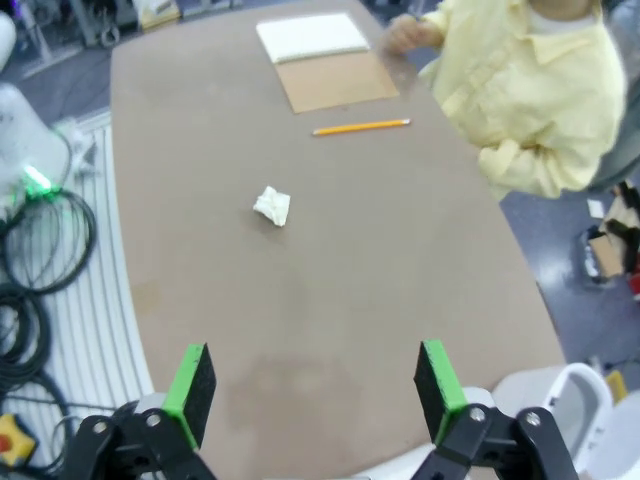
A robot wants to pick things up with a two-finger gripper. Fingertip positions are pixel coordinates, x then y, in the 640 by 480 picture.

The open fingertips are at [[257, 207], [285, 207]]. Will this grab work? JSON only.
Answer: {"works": false, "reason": "too_narrow"}

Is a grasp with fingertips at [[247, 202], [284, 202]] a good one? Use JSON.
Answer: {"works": false, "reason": "finger_hits_object"}

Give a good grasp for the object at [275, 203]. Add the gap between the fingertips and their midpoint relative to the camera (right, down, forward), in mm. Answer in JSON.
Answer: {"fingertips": [[246, 207], [296, 207]], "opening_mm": 71, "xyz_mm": [-69, -61, 516]}

